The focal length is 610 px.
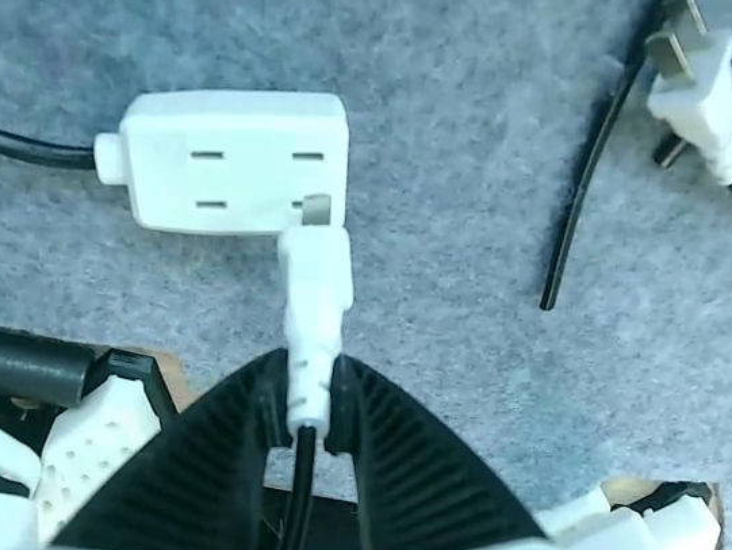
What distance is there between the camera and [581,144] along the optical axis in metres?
0.159

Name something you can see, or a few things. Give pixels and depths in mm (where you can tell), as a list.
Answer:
- worktop (475,221): 169 mm
- outlet block (226,160): 132 mm
- white plug (314,290)

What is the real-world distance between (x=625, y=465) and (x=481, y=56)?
17.0 cm

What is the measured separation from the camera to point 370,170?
157mm

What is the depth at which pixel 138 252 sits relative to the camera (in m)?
0.163

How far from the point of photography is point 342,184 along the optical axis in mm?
139

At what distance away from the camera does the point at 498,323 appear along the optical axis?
7.53 inches

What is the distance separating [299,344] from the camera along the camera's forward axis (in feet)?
0.400

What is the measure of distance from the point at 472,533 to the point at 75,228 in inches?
4.92

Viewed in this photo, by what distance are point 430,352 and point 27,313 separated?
11.8cm

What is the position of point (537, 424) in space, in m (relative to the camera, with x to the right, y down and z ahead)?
(0.061, 0.053, 0.219)

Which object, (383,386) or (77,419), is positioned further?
(77,419)

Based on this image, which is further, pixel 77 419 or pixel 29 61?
pixel 77 419

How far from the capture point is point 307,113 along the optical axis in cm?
13.1

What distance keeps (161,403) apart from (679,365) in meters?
0.171

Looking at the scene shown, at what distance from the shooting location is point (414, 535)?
0.274 ft

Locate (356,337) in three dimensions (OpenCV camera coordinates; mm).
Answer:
(-3, 19, 188)

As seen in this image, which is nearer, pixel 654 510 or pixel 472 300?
pixel 472 300
